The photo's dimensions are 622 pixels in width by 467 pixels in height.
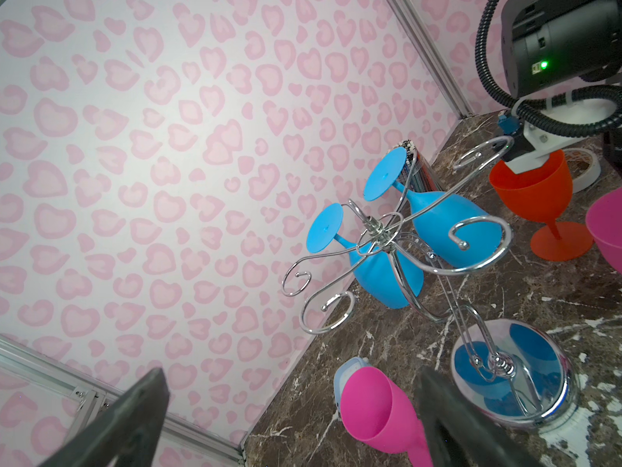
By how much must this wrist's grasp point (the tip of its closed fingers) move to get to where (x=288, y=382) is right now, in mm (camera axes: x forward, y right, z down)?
(620, -56, 331)

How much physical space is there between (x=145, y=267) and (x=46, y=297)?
0.196 m

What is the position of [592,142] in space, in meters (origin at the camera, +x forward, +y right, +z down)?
(0.536, 0.522, -0.159)

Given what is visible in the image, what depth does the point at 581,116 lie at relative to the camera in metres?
0.252

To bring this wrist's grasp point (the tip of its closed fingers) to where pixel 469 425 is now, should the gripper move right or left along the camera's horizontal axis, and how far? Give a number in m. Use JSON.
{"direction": "right", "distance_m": 0.049}

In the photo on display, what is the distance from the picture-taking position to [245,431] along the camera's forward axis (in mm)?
733

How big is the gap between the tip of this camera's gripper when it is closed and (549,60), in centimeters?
27.9

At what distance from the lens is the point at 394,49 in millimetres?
787

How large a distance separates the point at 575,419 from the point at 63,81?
37.90 inches

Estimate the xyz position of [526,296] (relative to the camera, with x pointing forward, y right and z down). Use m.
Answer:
(0.456, 0.347, 0.095)

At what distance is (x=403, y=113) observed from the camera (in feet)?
2.715

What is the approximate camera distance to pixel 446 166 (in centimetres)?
79.0

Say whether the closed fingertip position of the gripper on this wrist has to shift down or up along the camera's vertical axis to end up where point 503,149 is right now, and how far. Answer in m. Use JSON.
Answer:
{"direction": "up", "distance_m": 0.135}

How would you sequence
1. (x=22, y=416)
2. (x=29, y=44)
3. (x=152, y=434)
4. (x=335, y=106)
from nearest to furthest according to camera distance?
(x=152, y=434), (x=22, y=416), (x=29, y=44), (x=335, y=106)

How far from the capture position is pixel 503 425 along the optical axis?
0.375 metres

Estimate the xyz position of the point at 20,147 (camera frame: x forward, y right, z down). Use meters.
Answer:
(0.466, -0.572, -0.159)

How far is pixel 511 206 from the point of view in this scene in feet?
1.368

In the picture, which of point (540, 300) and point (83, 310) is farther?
point (83, 310)

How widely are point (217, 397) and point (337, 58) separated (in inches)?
36.11

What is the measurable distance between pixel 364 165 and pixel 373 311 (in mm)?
392

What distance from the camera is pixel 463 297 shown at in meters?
0.524

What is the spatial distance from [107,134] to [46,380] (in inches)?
19.55

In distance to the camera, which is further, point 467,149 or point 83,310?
point 467,149

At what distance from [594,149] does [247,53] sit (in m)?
0.730

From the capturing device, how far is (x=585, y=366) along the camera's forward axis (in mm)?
365

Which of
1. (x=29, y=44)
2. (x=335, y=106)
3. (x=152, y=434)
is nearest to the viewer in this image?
(x=152, y=434)

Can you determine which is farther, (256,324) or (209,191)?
(256,324)
